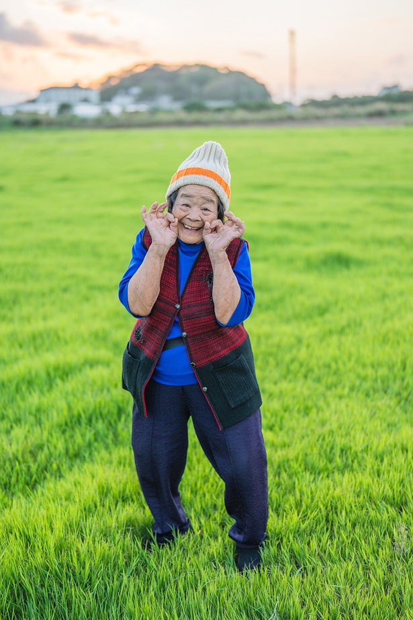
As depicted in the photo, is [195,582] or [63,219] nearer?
[195,582]

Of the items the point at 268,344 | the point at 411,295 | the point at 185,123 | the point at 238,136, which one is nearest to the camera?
the point at 268,344

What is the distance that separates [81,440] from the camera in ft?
10.0

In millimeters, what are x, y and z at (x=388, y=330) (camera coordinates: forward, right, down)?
(4559, 1678, 192)

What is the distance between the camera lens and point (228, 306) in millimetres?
1860

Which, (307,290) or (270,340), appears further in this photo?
(307,290)

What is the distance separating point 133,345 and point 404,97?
186ft

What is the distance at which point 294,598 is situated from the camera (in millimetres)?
1940

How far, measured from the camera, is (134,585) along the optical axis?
79.9 inches

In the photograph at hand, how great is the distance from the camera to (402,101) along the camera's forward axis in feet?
160

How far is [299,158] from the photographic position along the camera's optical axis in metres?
17.6

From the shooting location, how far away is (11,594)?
202 cm

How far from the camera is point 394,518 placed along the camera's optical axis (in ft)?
7.79

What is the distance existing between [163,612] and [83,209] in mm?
9598

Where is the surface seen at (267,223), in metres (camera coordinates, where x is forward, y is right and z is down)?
(8.80, 1.09, -1.54)

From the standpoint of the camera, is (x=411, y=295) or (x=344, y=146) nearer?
(x=411, y=295)

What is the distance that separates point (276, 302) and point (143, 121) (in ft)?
133

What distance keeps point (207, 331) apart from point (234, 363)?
6.8 inches

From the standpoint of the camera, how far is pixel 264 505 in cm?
213

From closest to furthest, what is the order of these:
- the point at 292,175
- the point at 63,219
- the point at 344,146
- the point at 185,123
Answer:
the point at 63,219
the point at 292,175
the point at 344,146
the point at 185,123

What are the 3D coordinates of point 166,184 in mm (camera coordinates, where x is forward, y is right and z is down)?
(13320, -1068, -3383)

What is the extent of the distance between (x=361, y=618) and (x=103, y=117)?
4662 cm

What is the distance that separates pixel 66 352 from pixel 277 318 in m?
2.05
